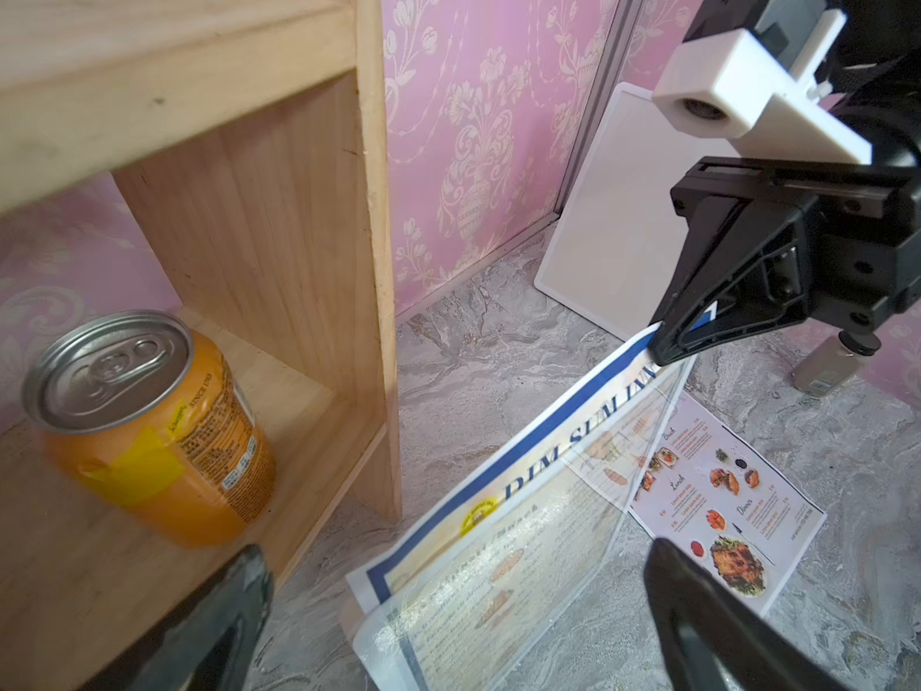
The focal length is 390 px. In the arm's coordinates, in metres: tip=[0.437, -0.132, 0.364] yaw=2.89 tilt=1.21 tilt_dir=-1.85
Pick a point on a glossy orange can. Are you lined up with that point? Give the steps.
Glossy orange can: pixel (137, 409)
Where the gripper would land if it went straight down: (437, 637)
Offset right in the picture ≈ -0.111 m
Offset up in the picture ≈ 0.048 m
Picture right, in the arm's axes = (cos(yaw), sin(yaw)) = (cos(2.89), sin(2.89)) = (-0.969, 0.249)
Picture up, in the arm's axes = (-sin(yaw), cos(yaw)) = (-0.249, -0.969)
Move = offset right × picture right + offset up × picture up = -0.111 × (-0.969, 0.249) + 0.048 × (-0.249, -0.969) = (0.096, -0.074) m
New position = tip + move = (0.437, -0.132) + (0.096, -0.074) = (0.533, -0.206) m
Distance to move = √(0.096² + (-0.074)²) = 0.121 m
Lined up (within 0.02 m)? 0.121 ≥ 0.02, so no
